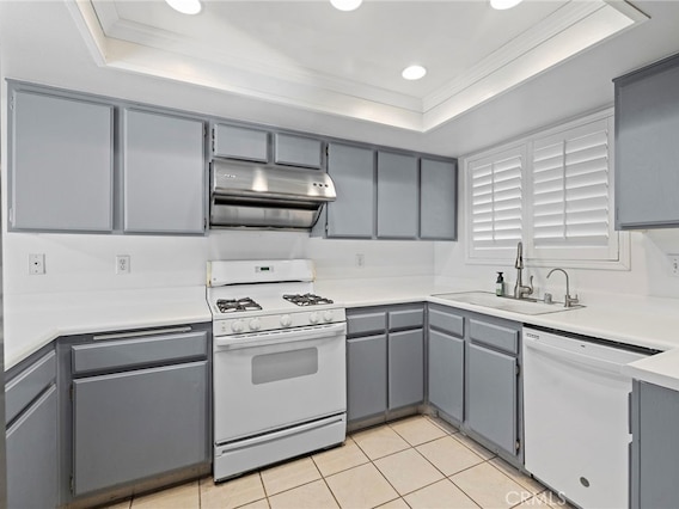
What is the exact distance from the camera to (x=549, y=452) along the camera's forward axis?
67.9 inches

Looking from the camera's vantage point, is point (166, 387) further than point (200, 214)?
No

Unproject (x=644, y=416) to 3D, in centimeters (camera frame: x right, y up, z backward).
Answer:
(94, -50, -101)

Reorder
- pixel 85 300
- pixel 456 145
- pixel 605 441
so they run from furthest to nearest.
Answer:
pixel 456 145
pixel 85 300
pixel 605 441

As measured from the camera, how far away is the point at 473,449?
2.17m

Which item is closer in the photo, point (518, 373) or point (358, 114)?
point (518, 373)

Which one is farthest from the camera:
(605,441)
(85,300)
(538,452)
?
(85,300)

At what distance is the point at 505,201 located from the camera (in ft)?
9.00

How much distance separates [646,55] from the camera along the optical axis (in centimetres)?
149

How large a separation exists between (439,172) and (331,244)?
121cm

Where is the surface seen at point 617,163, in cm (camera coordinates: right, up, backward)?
(143, 47, -170)

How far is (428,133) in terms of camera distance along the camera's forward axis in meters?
2.54

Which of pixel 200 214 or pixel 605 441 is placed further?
pixel 200 214

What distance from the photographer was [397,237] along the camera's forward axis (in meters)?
2.93

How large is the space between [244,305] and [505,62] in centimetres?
208

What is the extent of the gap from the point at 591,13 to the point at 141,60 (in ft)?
6.92

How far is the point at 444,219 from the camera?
3153 mm

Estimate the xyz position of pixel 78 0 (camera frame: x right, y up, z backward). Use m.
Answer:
(-1.00, 0.98, -1.37)

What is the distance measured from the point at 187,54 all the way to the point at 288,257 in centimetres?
147

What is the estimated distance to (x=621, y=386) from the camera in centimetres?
141

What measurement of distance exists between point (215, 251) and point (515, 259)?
7.49ft

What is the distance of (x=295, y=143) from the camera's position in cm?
250

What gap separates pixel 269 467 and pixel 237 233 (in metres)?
1.57
